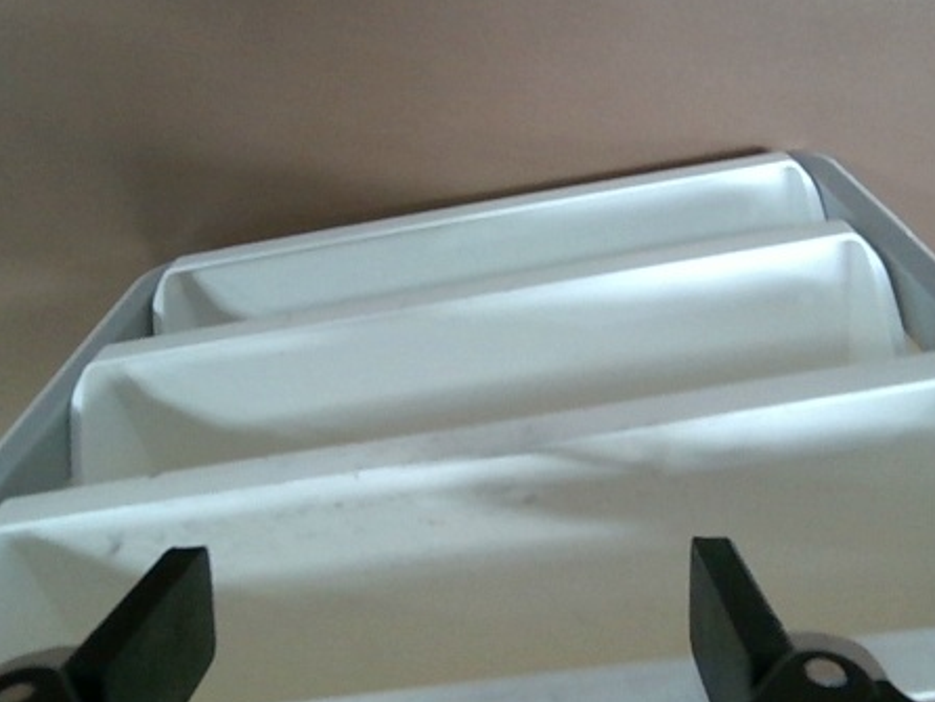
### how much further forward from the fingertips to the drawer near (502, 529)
Something like 36 mm.

